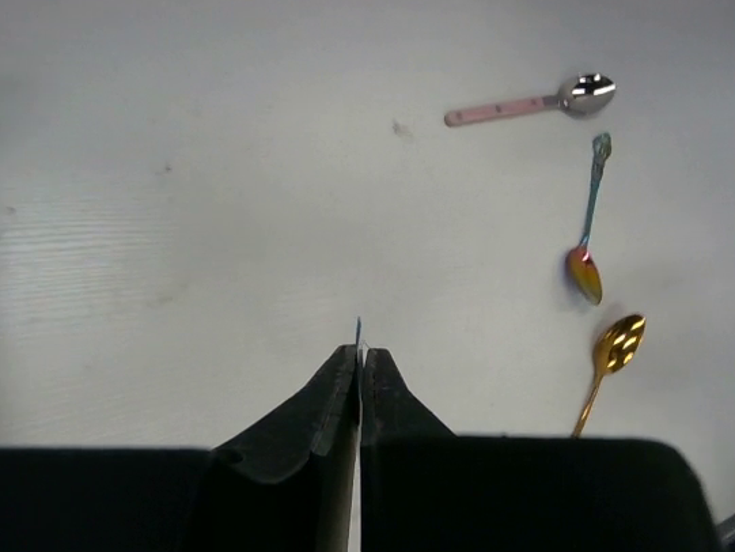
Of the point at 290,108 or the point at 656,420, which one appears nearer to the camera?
the point at 290,108

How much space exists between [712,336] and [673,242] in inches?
4.61

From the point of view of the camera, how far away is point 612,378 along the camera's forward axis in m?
0.51

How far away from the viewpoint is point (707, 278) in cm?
60.1

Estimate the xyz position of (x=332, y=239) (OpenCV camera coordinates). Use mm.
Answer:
(-27, -27, 411)

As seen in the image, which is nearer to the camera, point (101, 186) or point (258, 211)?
point (101, 186)

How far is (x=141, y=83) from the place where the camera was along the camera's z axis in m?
0.37

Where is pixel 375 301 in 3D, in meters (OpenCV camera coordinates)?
(0.007, 0.020, 0.418)

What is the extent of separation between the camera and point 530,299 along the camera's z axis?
1.587 feet

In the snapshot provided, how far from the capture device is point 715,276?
1.993ft

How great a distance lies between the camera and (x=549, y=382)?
47.6 cm

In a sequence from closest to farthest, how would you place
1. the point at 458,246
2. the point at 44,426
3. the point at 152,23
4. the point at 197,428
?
the point at 44,426, the point at 197,428, the point at 152,23, the point at 458,246

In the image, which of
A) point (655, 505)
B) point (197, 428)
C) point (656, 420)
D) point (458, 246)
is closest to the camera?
point (655, 505)

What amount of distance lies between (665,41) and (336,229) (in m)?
0.51

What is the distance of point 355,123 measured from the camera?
43.9cm

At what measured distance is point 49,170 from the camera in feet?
1.11

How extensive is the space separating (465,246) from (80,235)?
0.29 m

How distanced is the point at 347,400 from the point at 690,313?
59.3 cm

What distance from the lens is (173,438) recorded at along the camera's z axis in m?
0.34

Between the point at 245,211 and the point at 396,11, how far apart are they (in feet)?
0.77

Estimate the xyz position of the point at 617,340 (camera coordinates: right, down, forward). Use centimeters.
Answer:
(23.7, 6.1, 49.3)

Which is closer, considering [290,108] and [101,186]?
[101,186]

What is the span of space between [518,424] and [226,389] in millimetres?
251
